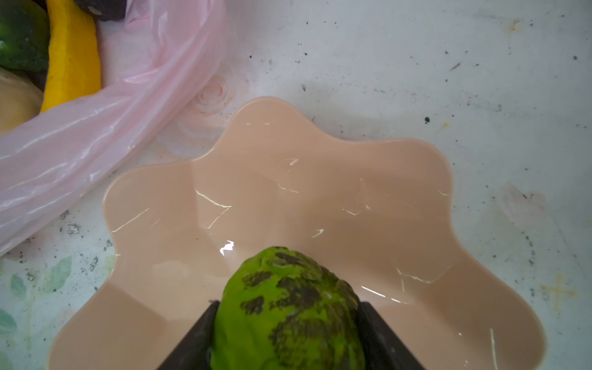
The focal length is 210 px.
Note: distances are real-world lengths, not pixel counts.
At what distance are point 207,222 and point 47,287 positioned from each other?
0.171 meters

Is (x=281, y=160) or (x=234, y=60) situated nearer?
(x=281, y=160)

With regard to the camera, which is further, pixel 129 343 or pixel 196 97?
pixel 196 97

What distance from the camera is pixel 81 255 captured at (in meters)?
0.189

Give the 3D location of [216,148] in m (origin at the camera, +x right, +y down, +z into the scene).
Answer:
(-0.048, -0.028, 0.135)

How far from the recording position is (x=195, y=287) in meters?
0.165

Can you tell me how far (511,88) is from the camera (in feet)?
0.588

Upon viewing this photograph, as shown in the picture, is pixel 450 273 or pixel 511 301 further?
pixel 450 273

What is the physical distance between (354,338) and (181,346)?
5.8 centimetres

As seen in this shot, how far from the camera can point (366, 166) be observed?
0.426 feet

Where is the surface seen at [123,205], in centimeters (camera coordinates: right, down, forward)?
(-10.0, 0.5, 12.4)

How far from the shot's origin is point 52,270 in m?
0.190

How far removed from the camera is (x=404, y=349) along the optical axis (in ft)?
0.199

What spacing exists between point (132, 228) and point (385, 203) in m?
0.164

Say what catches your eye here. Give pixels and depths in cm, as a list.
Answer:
- bowl [288, 192]: 16.2 cm

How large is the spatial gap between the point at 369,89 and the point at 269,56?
0.097 m

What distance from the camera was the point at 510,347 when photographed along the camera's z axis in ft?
0.338

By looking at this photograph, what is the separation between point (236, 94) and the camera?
19.3cm
